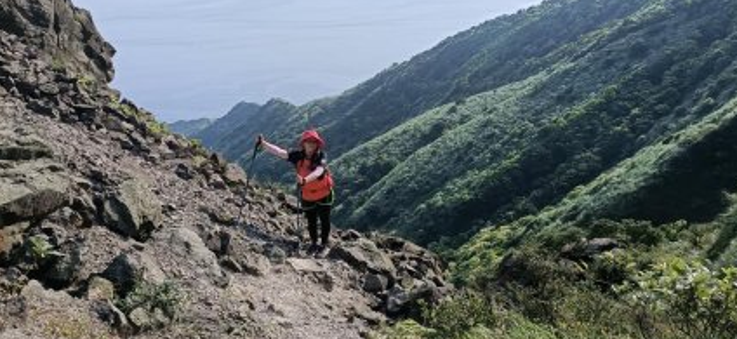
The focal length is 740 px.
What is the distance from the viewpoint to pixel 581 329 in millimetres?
10323

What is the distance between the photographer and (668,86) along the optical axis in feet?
228

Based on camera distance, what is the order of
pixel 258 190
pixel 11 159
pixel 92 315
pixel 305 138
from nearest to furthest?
pixel 92 315
pixel 11 159
pixel 305 138
pixel 258 190

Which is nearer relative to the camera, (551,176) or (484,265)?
(484,265)

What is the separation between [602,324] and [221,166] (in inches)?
381

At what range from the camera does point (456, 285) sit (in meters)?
16.8

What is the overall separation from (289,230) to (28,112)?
18.7ft

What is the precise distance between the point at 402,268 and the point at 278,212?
2970mm

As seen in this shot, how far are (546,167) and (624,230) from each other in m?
43.9

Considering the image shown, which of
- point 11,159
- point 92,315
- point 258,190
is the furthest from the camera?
point 258,190

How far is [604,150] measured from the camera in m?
64.8

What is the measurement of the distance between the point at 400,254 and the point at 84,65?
11.0 meters

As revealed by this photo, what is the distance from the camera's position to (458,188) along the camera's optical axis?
2755 inches

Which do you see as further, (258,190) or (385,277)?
(258,190)

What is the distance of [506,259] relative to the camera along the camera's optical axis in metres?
17.9

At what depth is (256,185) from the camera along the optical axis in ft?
58.5

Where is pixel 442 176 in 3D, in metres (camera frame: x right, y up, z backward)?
(7.62, -0.71, -77.29)

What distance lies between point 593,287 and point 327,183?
17.2 feet

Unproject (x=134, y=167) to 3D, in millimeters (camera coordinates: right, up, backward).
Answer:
(-4525, 32, -14049)

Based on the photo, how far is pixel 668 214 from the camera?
36622mm

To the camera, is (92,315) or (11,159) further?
(11,159)

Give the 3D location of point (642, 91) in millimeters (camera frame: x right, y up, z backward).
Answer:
(25765, 7411, -71233)

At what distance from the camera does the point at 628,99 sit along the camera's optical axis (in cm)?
7098
